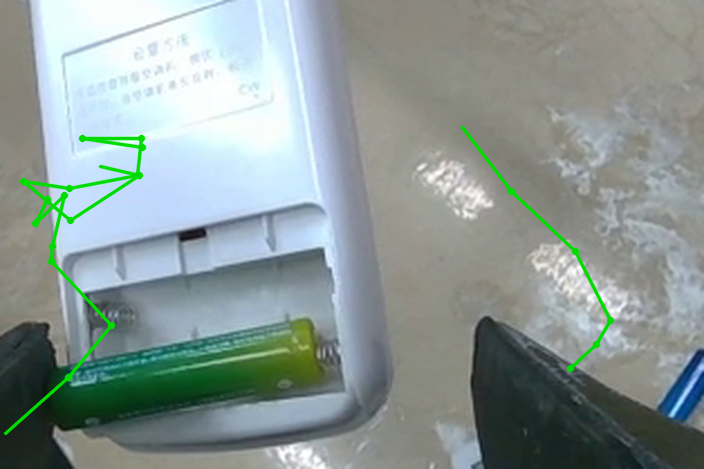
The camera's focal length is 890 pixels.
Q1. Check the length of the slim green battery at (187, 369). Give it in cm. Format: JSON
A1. {"answer_cm": 4.5}

